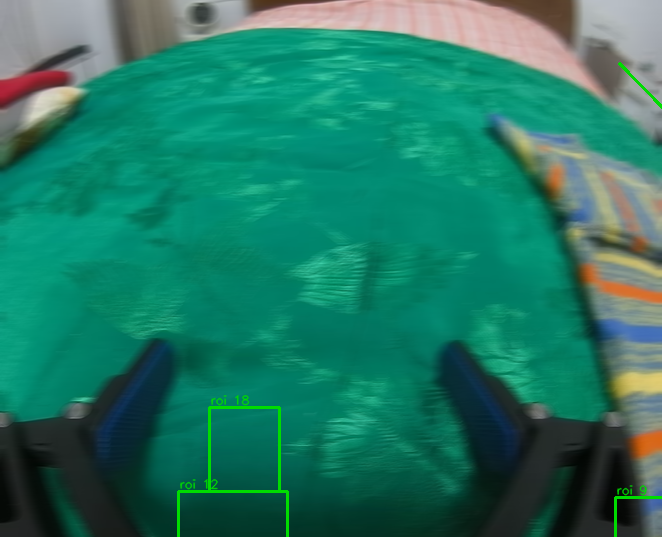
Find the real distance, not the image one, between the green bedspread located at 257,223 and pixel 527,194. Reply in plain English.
My estimate is 6.7 inches.

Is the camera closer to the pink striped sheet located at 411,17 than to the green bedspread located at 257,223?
no

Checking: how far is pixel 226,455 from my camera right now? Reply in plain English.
I'd say 3.1 inches.

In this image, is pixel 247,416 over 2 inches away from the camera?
yes

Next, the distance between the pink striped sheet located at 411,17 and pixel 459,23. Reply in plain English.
Approximately 8.3 inches.

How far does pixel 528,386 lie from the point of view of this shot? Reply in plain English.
The camera is 3.7 inches from pixel 528,386.

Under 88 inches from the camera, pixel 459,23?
yes

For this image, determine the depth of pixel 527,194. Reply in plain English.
It's about 6.9 inches away.

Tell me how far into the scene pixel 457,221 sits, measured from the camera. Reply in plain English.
Depth: 5.9 inches.

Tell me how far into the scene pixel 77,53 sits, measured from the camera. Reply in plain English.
Its depth is about 45.6 inches.

